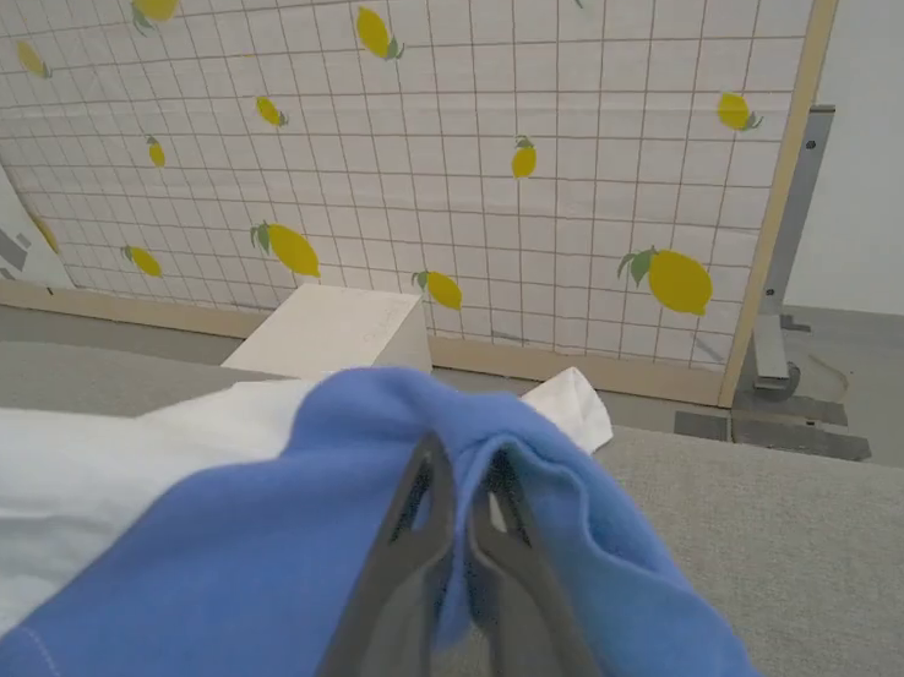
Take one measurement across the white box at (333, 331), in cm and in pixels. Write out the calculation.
Real size ≈ 26.3 cm
Endpoints: (254, 331), (425, 331)
Size in the image = 425 - 254 = 171 px
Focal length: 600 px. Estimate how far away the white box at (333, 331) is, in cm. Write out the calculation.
Depth = focal length · real size / size in the image = 600 · 26.3 / 171 = 92.3 cm
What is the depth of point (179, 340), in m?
1.194
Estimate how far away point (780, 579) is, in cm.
27.2
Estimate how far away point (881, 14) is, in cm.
64.2
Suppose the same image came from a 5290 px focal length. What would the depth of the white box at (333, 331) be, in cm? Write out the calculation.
Depth = focal length · real size / size in the image = 5290 · 26.3 / 171 = 813.6 cm
